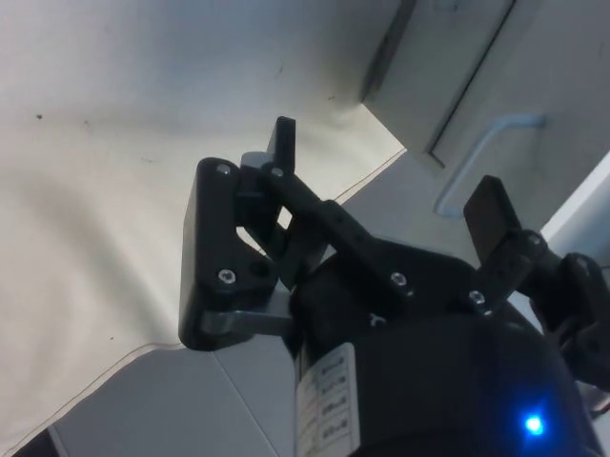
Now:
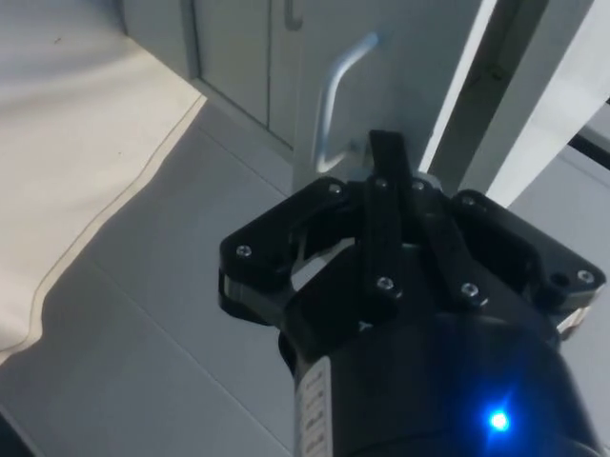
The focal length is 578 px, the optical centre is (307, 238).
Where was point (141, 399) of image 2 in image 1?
[183, 428]
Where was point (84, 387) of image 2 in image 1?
[130, 401]
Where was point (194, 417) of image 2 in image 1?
out of view
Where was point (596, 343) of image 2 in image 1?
out of view
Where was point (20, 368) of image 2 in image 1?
hidden
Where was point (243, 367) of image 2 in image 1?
[290, 422]
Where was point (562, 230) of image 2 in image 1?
out of view
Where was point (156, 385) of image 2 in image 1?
[201, 418]
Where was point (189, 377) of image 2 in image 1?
[235, 418]
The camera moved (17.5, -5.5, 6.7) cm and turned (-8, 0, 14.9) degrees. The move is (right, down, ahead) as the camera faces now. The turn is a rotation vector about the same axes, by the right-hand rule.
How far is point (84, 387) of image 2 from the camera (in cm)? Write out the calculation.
Same point in image 1: (130, 401)
Lens distortion: small
Corrected for the turn = (130, 401) rotated by (8, 0, -14.9) degrees = (172, 356)
Parallax in x = 172 - 84 = 88 px
Pixels from centre = 172 - 307 = -135 px
Depth = (focal length * move right - pixels from centre * move ahead) / parallax = (578 * 17.5 - (-135) * 6.7) / 88 = (10115 - (-904.5)) / 88 = 11019.5 / 88 = 125.2 cm
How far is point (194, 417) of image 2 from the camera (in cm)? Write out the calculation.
Same point in image 1: out of view, so can't triangulate
Estimated depth ~ 120.3 cm
